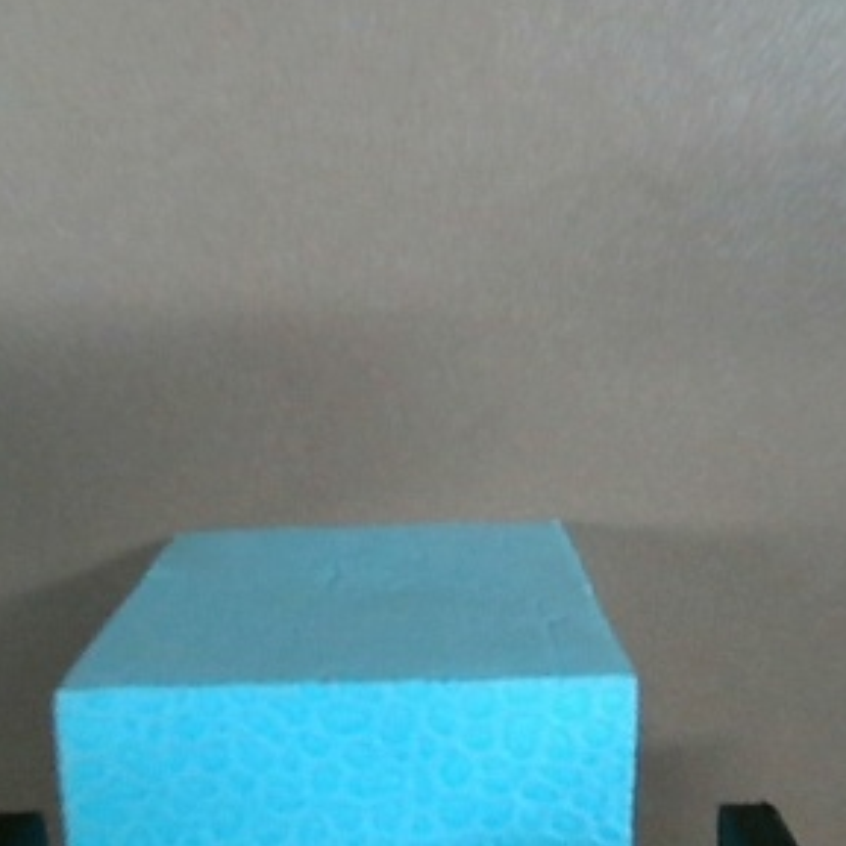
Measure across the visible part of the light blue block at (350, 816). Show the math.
Real span ≈ 5.7 cm
Endpoints: (66, 816), (630, 816)
Span in the image = 630 − 66 = 564 px
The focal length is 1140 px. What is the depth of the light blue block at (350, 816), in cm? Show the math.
Distance from the camera = focal length × real span ÷ span in the image = 1140 × 5.7 ÷ 564 = 11.5 cm
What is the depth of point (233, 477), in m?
0.17
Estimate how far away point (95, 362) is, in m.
0.17
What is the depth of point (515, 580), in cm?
14.7
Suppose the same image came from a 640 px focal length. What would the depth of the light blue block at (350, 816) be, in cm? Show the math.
Distance from the camera = focal length × real span ÷ span in the image = 640 × 5.7 ÷ 564 = 6.5 cm
